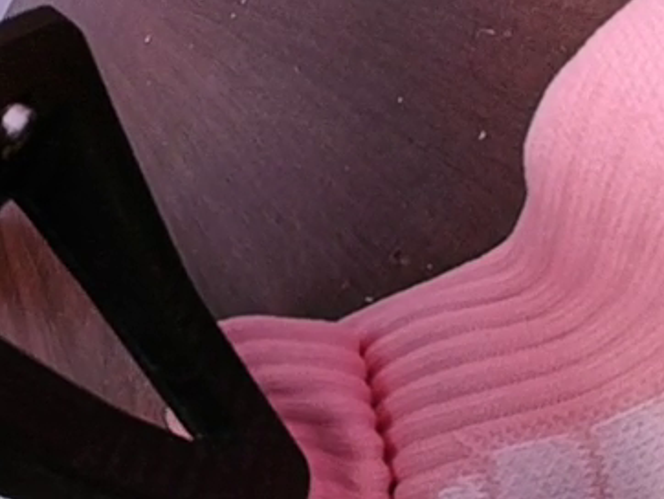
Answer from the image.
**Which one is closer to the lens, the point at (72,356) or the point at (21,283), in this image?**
The point at (72,356)

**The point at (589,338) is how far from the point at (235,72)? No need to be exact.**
Approx. 12 cm

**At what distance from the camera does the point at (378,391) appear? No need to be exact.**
Approx. 10 cm

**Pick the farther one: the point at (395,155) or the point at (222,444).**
The point at (395,155)

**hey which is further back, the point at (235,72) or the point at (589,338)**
The point at (235,72)

